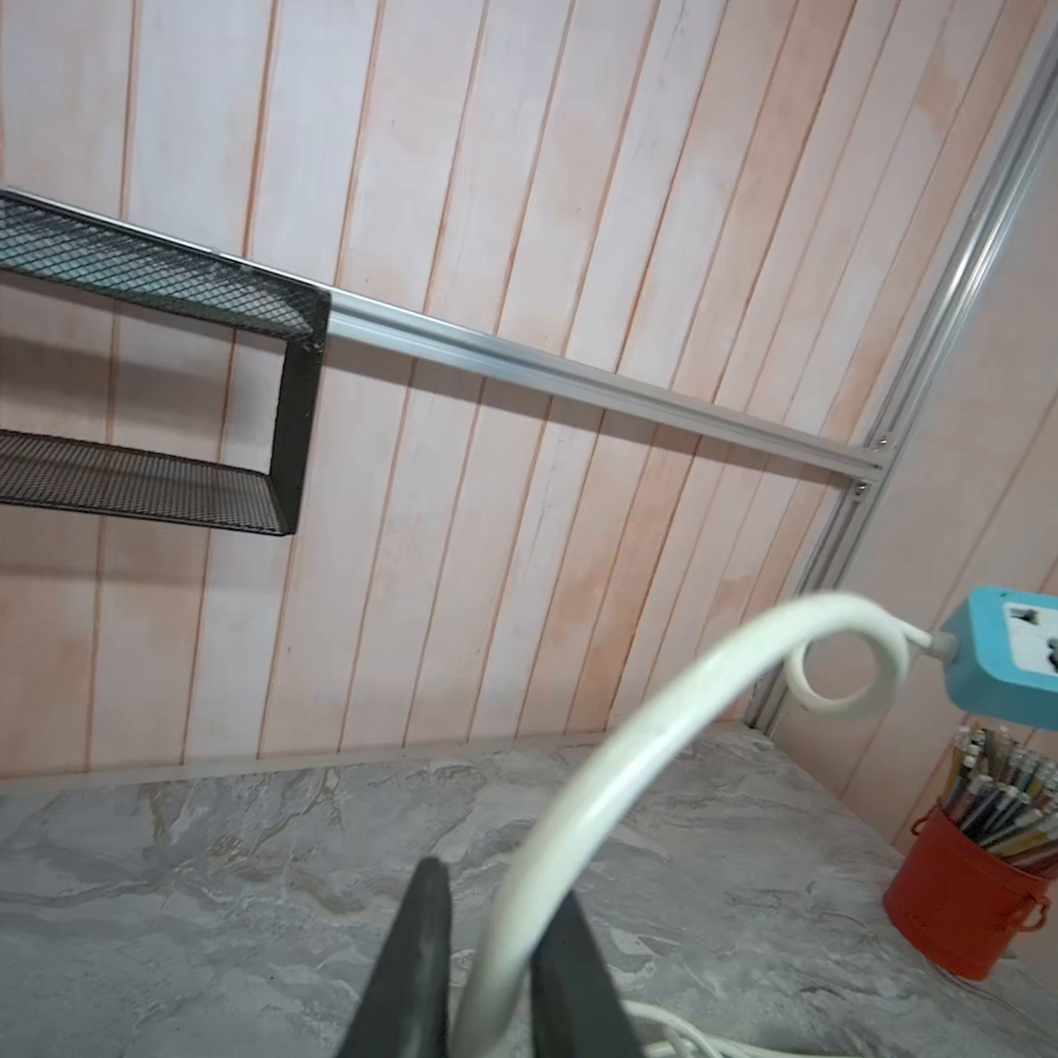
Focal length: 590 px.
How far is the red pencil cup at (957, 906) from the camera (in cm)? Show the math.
Physical size ≈ 10.9 cm
Opposite edges: (926, 955), (991, 855)
Apparent size = √((991 - 926)² + (955 - 855)²) = 119 px
Depth = focal length × physical size / apparent size = 590 × 10.9 / 119 = 54.0 cm
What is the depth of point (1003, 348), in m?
0.669
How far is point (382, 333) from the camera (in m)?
0.425
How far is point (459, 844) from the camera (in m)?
0.503
